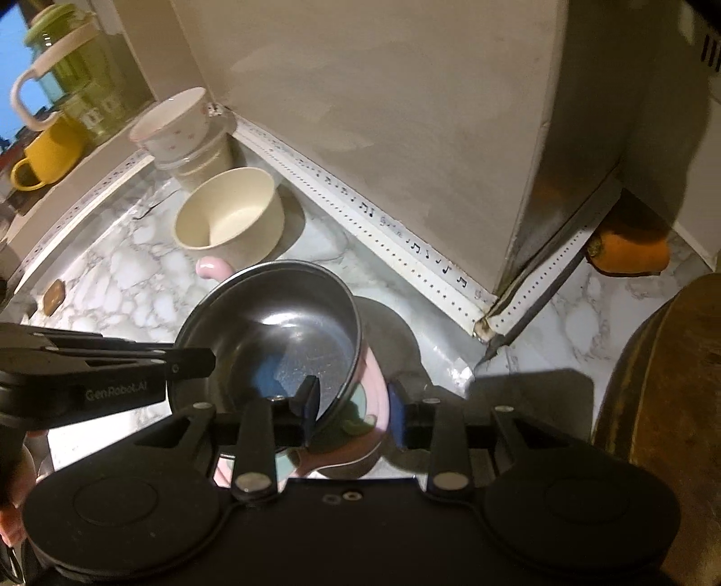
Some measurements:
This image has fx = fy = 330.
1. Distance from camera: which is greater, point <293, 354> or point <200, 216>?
point <200, 216>
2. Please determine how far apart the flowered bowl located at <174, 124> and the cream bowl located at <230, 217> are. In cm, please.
13.5 centimeters
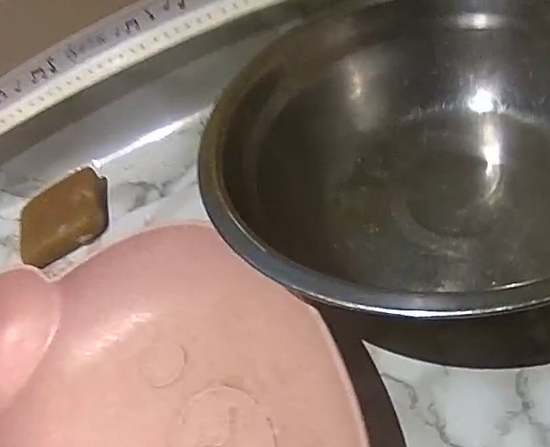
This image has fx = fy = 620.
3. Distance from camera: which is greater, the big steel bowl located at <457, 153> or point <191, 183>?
point <191, 183>
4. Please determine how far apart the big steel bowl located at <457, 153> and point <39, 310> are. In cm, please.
20.1 centimeters
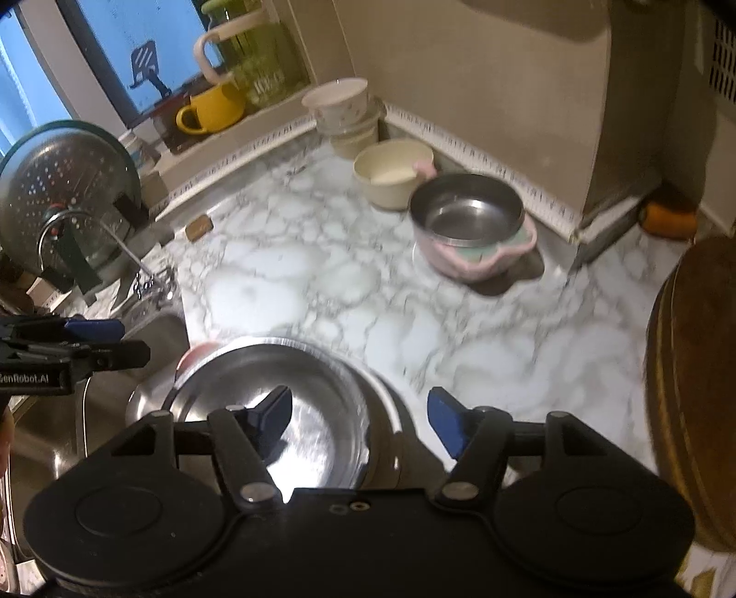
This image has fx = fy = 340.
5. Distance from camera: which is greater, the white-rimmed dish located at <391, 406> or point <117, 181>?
point <117, 181>
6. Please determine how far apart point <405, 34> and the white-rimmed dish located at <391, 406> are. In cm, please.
45.9 centimeters
